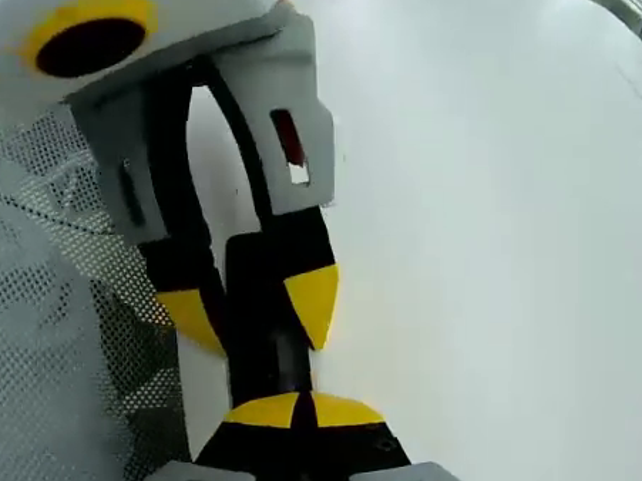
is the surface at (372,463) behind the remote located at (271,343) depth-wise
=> no
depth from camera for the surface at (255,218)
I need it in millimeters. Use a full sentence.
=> The range from the camera to the surface at (255,218) is 182 millimeters.
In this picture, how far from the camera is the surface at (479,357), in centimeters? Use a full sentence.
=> The camera sees the surface at (479,357) at a depth of 13.7 centimeters.
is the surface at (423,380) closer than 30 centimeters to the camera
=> yes
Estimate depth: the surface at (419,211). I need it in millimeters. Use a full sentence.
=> The camera is separated from the surface at (419,211) by 175 millimeters.
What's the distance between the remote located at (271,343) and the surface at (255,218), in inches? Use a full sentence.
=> The remote located at (271,343) and the surface at (255,218) sit about 3.1 inches from each other.
